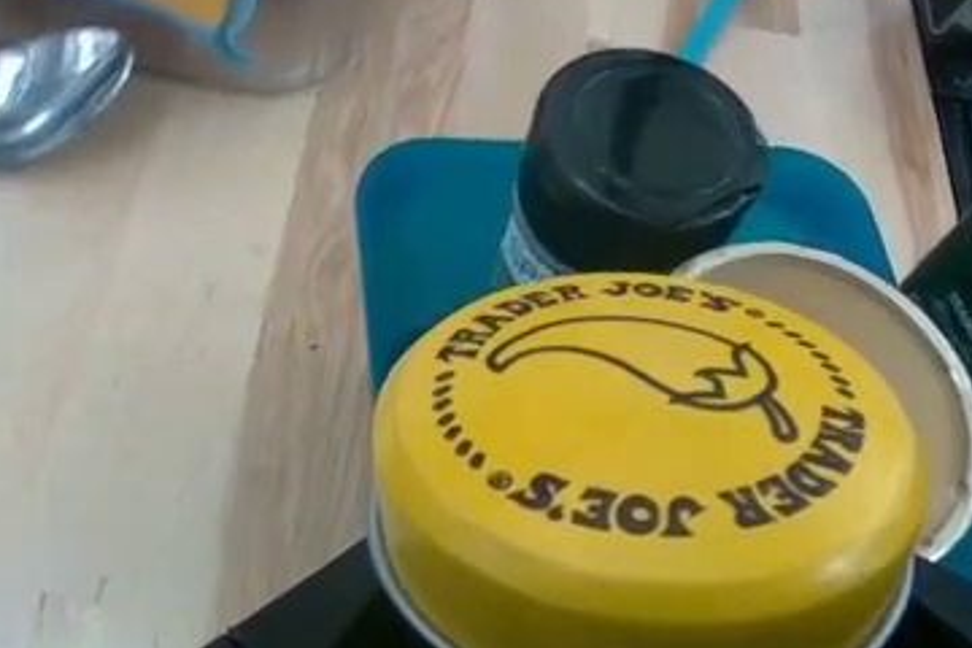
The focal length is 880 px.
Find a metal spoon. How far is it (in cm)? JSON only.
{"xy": [39, 90], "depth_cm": 24.6}
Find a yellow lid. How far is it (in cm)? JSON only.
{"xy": [643, 446], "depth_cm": 6.9}
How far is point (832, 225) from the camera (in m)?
0.224
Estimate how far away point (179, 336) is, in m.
0.240
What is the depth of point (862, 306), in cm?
14.8
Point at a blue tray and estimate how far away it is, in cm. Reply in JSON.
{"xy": [436, 184], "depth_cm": 21.4}
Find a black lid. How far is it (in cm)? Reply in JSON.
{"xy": [643, 152], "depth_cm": 15.8}
